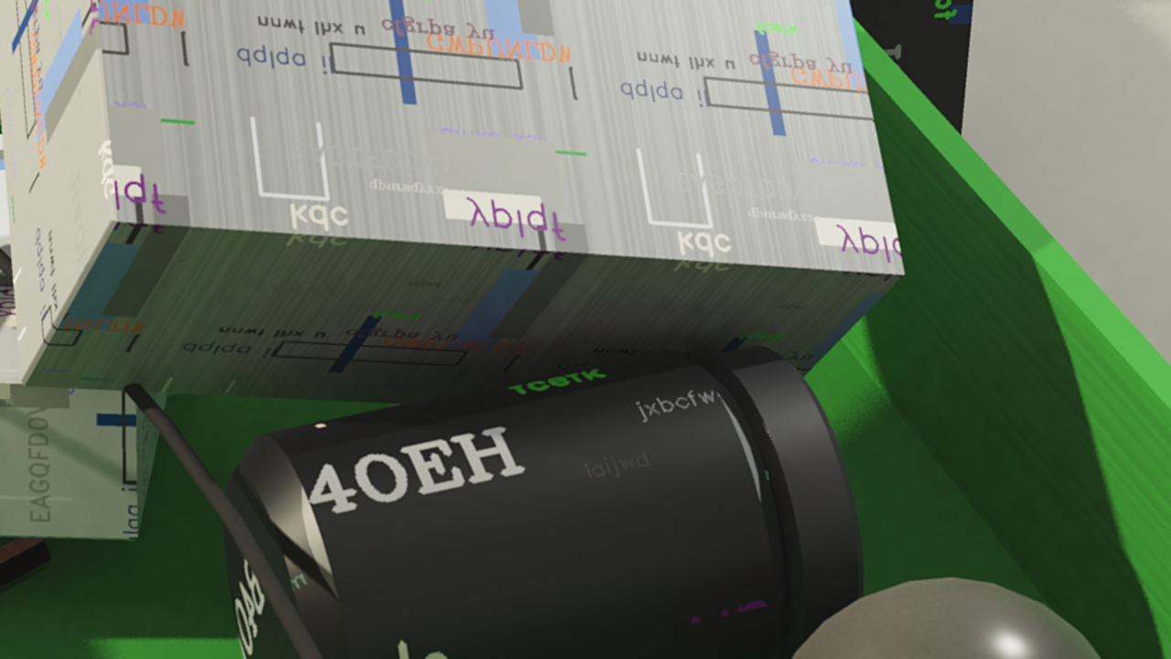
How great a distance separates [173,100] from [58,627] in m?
0.131

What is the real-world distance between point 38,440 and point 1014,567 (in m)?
0.202

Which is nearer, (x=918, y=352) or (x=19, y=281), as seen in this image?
(x=19, y=281)

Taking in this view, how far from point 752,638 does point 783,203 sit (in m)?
0.084

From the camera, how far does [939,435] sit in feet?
2.416

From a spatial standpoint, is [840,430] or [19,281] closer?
[19,281]

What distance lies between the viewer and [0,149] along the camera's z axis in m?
0.770

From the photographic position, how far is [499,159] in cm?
63.3

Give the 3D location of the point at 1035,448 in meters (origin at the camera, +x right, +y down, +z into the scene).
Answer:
(0.091, 0.024, 0.692)

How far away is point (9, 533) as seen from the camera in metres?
0.672

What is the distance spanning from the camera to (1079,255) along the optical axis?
81.4 centimetres

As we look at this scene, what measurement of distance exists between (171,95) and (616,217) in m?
0.086

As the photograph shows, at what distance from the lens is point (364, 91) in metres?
0.628

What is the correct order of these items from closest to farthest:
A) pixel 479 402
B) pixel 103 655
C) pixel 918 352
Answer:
pixel 479 402 → pixel 103 655 → pixel 918 352

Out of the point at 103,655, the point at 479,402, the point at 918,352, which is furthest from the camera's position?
the point at 918,352

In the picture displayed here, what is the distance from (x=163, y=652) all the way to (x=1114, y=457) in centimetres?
19.2

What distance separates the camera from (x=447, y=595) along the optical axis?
609 millimetres

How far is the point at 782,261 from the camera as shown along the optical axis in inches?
25.50

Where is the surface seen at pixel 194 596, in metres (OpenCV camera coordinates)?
(-0.080, 0.054, 0.698)

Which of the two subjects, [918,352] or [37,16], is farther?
[918,352]

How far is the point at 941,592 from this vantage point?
59.9 centimetres

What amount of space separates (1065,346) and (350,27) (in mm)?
154

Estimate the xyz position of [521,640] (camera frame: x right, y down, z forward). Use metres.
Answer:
(-0.012, 0.056, 0.614)
